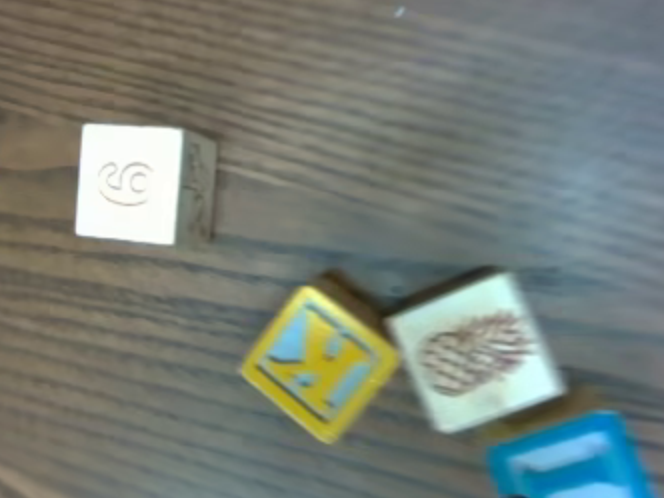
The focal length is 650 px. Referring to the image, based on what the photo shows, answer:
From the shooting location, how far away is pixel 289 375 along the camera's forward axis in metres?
0.161

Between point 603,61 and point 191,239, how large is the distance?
4.55 inches

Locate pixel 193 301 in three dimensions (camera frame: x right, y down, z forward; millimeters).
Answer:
(-43, 16, 196)

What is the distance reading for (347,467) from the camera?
0.620ft

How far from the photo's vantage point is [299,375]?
16.1 centimetres

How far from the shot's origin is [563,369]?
18.0 centimetres

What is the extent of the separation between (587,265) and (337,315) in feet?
0.224

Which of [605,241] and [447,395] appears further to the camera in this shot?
[605,241]

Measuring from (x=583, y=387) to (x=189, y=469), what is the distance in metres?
0.116

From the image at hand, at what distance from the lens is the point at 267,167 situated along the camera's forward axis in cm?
19.1

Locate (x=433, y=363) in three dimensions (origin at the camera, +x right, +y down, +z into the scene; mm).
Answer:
(23, 27, 156)

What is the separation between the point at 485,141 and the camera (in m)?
0.182

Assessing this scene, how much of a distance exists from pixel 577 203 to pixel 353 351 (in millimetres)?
71

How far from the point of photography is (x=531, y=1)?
18.1 cm

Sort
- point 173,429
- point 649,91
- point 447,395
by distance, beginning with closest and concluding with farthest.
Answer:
point 447,395
point 649,91
point 173,429

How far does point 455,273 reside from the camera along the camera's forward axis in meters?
0.184

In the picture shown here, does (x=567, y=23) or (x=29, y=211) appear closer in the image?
(x=567, y=23)

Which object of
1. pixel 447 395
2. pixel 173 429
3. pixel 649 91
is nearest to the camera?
pixel 447 395

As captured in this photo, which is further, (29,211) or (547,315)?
(29,211)

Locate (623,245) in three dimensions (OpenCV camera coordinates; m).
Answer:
(0.073, -0.001, 0.178)

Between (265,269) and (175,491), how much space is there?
0.253ft

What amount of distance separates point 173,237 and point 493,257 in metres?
0.086

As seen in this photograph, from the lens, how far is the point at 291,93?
19.0cm
